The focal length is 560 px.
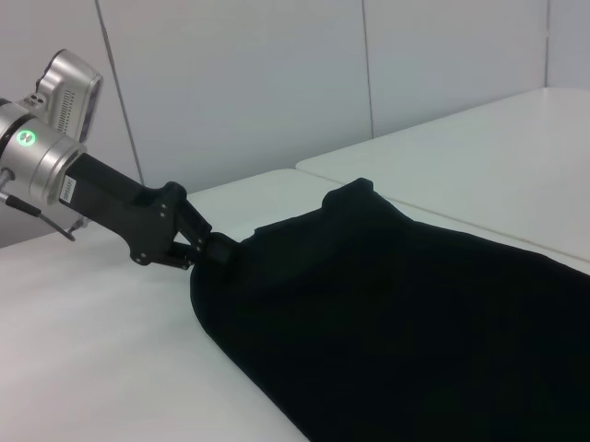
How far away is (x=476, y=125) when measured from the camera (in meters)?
0.91

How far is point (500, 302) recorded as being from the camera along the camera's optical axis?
410 millimetres

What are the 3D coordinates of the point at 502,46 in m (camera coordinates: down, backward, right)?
(-0.320, -1.022, 0.366)

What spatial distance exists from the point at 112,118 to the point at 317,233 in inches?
14.68

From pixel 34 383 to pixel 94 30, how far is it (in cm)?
49.1

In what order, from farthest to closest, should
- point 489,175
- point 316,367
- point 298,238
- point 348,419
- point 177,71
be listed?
point 177,71 → point 489,175 → point 298,238 → point 316,367 → point 348,419

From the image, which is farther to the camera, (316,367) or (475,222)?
(475,222)

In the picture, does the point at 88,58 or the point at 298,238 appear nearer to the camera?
the point at 298,238

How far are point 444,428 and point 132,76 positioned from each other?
0.63 meters

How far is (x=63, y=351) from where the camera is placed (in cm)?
43.3

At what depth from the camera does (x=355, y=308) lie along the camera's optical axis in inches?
16.83

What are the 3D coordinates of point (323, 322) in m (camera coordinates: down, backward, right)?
(0.075, -0.417, 0.017)

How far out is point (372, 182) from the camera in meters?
0.70

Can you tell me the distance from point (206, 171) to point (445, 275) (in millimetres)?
479

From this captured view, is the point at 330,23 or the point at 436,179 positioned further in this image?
the point at 330,23

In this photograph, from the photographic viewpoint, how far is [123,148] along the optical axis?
0.78 metres

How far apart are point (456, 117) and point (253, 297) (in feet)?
2.15

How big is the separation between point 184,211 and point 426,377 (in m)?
0.24

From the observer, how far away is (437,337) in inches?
15.00

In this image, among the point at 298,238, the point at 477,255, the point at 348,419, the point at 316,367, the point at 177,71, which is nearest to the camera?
the point at 348,419

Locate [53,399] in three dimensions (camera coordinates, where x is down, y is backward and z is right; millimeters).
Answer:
(118, -377, -165)

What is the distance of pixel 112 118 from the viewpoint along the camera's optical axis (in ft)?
2.50

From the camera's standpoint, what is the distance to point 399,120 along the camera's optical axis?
0.97 metres
